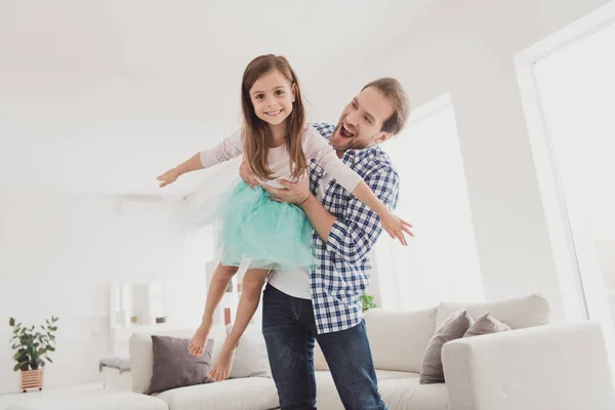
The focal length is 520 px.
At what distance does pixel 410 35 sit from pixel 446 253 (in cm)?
174

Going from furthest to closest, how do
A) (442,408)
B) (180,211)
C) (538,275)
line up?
1. (180,211)
2. (538,275)
3. (442,408)

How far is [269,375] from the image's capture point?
3.56 metres

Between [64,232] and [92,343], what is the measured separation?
1.71 meters

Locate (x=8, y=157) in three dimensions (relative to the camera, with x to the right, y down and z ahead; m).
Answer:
(-3.53, -0.56, 6.11)

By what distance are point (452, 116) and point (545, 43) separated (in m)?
1.08

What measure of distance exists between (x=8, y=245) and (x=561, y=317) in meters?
7.18

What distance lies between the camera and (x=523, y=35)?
3105 millimetres

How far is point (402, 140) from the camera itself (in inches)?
181

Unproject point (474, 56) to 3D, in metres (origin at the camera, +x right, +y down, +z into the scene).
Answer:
(1.12, -0.99, 3.46)

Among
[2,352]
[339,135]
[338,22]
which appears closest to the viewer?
[339,135]

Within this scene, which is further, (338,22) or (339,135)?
(338,22)

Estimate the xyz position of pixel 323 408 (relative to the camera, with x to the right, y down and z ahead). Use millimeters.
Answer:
(85, 1092, 2773)

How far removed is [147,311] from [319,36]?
5.54 m

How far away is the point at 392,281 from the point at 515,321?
1.99 m

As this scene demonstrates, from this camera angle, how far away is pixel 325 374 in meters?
3.14

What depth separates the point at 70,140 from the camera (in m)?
5.68

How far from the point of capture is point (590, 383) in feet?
7.58

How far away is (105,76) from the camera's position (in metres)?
4.41

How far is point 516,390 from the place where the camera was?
210cm

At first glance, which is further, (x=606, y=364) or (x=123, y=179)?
(x=123, y=179)

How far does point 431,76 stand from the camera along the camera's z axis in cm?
386

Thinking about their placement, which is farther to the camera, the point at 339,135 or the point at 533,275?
the point at 533,275
